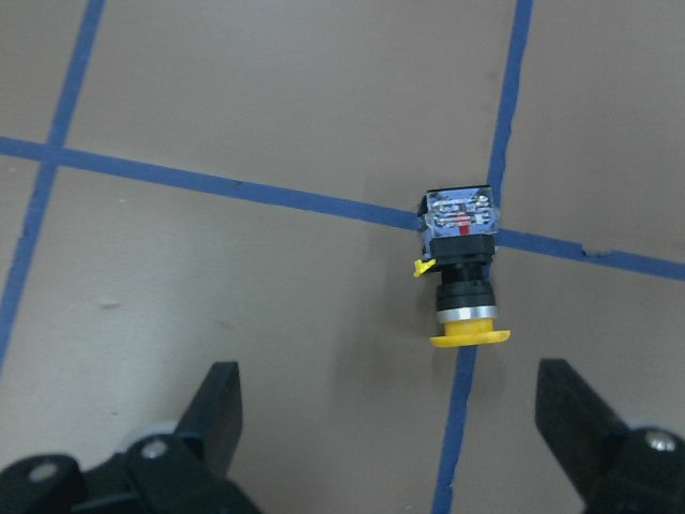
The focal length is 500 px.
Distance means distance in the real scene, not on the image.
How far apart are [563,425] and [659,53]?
266 mm

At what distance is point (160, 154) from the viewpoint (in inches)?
10.64

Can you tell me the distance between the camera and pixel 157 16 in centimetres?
28.0

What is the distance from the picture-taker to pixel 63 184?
0.872ft

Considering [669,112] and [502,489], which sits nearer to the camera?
[502,489]

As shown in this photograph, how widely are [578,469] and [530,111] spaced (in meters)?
0.218

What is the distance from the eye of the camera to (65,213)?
0.867 ft

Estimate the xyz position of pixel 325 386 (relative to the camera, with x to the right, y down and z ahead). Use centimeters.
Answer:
(-1.3, 6.8, 26.0)

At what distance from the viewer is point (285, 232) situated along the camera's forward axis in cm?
26.9

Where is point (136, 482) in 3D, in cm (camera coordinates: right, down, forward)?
(-3.9, 4.2, 9.1)

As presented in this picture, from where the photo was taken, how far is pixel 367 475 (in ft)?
0.840

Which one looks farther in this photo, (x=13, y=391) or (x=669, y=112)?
(x=669, y=112)

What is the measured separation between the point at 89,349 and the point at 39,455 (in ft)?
0.186

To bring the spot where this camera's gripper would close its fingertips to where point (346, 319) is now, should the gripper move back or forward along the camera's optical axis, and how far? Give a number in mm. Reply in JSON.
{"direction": "forward", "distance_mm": 106}

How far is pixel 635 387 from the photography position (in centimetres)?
26.9

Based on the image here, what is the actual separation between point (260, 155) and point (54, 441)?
0.180 m

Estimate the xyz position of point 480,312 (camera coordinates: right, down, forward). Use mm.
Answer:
(61, 27, 239)

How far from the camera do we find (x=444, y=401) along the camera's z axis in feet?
0.862

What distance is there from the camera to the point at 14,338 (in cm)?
25.5

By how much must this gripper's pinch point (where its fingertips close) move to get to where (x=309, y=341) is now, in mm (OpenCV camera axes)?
(-33, 6, 104)

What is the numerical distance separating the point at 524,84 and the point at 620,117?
0.058 m

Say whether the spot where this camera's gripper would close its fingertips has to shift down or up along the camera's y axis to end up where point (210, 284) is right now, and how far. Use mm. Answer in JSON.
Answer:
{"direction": "up", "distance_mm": 23}

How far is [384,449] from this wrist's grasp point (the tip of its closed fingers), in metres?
0.117

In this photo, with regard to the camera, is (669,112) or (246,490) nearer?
(246,490)

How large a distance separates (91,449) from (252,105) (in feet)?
0.646
